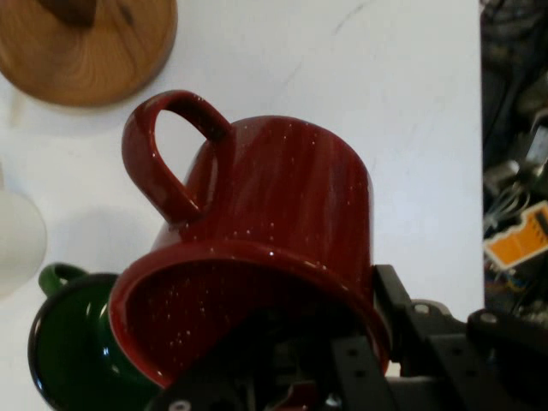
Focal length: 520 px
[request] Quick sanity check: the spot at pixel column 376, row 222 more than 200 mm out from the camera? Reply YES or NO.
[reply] YES
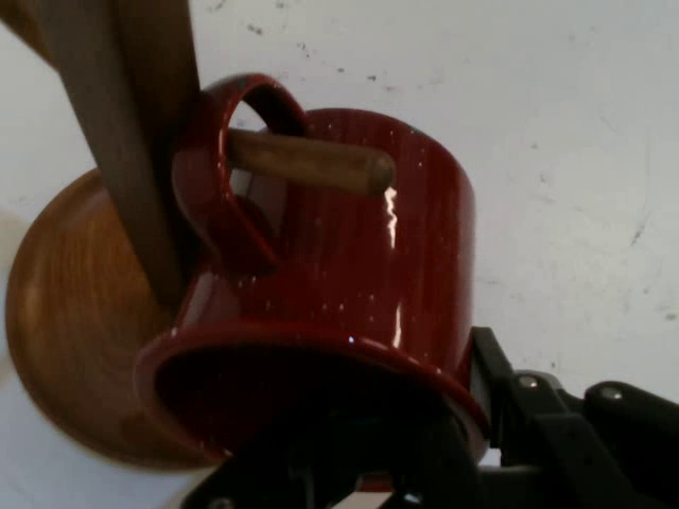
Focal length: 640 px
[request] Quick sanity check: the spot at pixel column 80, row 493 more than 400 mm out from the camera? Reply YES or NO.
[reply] NO
